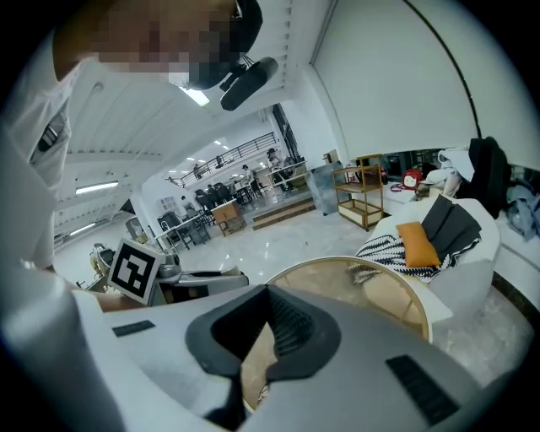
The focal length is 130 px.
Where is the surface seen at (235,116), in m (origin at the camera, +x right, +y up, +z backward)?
(-0.804, 2.397, -2.426)

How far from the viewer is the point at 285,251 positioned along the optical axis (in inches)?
59.09

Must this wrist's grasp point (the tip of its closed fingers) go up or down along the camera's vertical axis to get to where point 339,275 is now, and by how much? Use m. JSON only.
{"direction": "down", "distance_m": 0.186}

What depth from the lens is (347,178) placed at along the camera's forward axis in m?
1.67

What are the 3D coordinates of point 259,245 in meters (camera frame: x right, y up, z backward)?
(-0.169, -0.407, -1.916)

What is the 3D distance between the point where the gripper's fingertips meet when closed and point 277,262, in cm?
133.3

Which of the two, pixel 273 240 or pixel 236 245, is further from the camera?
pixel 236 245

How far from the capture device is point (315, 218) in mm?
2083

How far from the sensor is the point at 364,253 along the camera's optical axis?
2.530 feet

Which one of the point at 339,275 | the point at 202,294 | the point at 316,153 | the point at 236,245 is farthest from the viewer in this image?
the point at 316,153

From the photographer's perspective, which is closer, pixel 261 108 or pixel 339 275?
pixel 339 275

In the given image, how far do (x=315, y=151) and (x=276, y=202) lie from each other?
1555mm

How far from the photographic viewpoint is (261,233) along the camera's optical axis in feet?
7.68

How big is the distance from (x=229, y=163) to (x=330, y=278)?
4.39 meters

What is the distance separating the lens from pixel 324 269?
0.51m

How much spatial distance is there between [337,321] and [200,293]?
6.33 inches

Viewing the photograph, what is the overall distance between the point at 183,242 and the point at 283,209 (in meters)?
2.85

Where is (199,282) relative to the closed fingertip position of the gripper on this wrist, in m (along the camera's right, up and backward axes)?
(-0.087, -0.030, -0.039)

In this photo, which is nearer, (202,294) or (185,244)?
(202,294)

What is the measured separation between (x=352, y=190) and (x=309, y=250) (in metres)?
0.82

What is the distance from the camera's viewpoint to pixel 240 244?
2.25 meters

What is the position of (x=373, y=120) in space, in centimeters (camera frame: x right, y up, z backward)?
(114.7, 110.7, -97.3)

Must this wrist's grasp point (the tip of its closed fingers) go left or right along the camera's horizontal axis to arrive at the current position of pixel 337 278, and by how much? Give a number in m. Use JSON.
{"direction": "right", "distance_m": 0.295}

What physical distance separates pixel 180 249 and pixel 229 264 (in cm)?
299.2

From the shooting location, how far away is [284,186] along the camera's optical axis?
3.82 m

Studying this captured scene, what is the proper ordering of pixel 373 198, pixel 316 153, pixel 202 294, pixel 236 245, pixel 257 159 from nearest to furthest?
pixel 202 294
pixel 373 198
pixel 236 245
pixel 316 153
pixel 257 159

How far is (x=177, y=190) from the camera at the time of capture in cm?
418.8
